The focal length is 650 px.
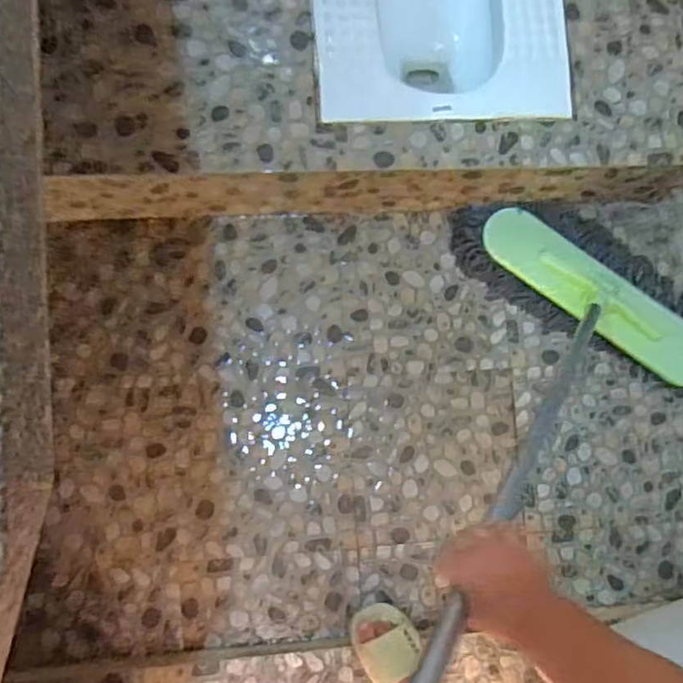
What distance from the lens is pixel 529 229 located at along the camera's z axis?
115.1 cm

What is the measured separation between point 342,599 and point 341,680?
125 millimetres

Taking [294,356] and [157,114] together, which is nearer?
[157,114]

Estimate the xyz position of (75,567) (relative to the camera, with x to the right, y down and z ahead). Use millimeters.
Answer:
(-409, 360, 1018)

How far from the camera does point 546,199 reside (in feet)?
3.739

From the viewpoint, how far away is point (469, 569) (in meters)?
0.559

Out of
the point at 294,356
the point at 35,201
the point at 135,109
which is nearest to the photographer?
the point at 35,201

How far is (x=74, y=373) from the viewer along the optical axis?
3.567 ft

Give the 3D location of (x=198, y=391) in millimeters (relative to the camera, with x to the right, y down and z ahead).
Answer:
(-230, 91, 1092)

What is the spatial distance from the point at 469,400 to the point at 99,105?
28.70 inches

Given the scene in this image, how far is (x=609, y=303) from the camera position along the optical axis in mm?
1103

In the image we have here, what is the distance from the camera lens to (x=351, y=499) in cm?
107.9

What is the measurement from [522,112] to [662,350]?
0.477 metres

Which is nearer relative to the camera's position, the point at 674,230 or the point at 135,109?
the point at 135,109

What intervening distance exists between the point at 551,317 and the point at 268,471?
22.25 inches

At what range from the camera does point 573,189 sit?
1137 millimetres

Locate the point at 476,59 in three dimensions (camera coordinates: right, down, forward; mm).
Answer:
(249, -494, 1199)

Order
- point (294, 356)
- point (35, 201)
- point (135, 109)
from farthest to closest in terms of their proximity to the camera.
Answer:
point (294, 356), point (135, 109), point (35, 201)

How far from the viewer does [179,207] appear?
1136 mm

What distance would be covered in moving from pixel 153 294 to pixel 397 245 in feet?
1.392

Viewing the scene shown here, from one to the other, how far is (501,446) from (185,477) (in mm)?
533

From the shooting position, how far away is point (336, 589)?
1.046m
